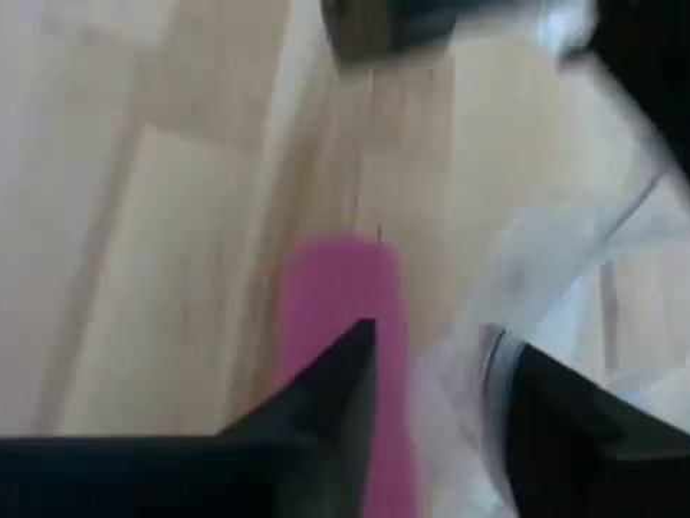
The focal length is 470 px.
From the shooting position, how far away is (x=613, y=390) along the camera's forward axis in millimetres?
215

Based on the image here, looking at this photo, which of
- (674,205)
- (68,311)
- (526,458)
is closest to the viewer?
(526,458)

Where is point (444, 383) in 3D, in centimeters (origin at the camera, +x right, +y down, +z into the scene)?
(4.1, 5.1, 18.7)

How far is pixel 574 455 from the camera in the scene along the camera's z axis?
0.061 meters

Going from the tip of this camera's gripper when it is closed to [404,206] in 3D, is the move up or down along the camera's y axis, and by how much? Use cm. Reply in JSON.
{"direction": "up", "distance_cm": 4.3}

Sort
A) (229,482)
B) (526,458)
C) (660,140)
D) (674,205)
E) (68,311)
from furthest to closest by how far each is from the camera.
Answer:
(674,205), (68,311), (660,140), (526,458), (229,482)

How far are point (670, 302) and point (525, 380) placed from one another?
0.224m

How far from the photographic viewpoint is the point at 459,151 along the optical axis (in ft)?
0.749

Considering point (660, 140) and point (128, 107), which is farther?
point (128, 107)

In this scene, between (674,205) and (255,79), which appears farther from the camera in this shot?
(674,205)

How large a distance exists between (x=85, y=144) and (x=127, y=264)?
0.158 ft

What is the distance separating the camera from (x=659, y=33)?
8.9 centimetres

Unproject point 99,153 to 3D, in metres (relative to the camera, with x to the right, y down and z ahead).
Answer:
(-0.090, -0.039, 0.180)

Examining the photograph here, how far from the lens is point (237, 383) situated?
0.171 meters

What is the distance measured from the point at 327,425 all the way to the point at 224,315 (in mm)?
122

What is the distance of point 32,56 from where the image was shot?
7.23 inches

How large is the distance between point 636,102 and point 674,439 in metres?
0.092

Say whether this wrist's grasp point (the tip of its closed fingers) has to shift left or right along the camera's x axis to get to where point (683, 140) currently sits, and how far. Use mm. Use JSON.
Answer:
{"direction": "right", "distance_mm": 62}

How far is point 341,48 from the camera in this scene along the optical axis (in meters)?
0.090

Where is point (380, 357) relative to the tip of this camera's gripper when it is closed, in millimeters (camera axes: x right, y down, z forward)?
(-7, 19, 74)

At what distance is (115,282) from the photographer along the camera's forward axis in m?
0.170

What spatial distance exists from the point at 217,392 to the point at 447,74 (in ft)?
0.617

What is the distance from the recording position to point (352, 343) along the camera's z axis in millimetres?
90

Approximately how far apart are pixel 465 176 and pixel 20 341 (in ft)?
0.616

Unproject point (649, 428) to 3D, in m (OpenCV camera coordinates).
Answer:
(0.041, 0.023, 0.058)

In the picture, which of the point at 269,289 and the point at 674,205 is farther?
the point at 674,205

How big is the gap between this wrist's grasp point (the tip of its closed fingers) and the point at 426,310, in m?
0.091
